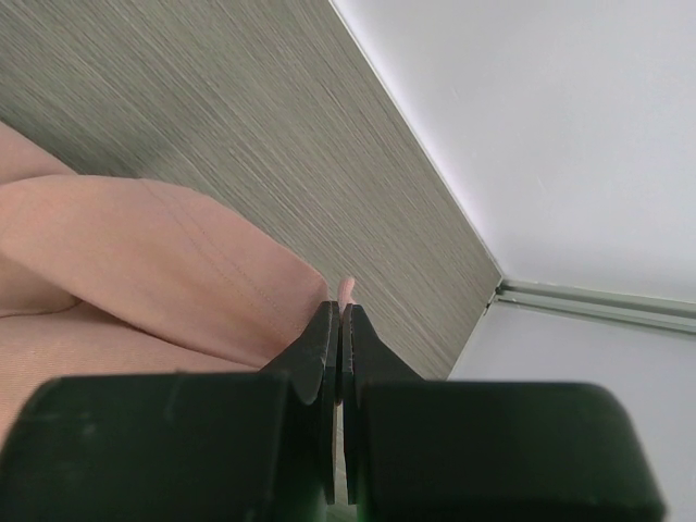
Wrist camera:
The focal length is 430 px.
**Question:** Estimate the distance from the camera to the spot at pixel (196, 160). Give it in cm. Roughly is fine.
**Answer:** ~32 cm

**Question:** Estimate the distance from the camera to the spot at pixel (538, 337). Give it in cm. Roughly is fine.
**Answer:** ~56 cm

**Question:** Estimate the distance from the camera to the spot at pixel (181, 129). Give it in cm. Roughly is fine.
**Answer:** ~31 cm

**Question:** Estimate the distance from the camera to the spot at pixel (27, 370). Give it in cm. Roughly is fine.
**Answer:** ~16 cm

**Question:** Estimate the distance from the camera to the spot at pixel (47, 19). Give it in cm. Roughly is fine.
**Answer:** ~26 cm

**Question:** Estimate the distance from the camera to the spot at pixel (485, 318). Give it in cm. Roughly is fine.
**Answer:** ~60 cm

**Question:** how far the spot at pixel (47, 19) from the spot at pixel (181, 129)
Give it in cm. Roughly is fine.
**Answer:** ~10 cm

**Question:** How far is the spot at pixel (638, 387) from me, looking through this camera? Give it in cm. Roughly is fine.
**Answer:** ~46 cm

